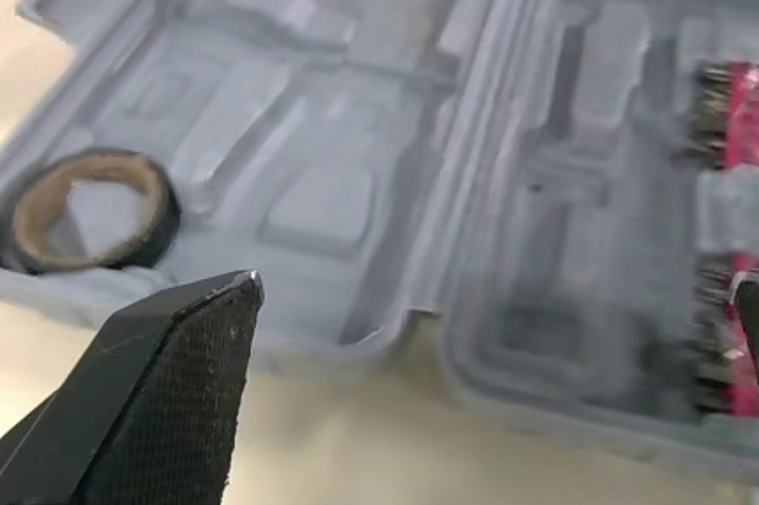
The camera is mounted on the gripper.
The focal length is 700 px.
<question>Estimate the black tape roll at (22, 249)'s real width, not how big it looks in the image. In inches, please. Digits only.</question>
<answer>1.8</answer>
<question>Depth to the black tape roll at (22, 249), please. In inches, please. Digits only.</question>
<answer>7.0</answer>
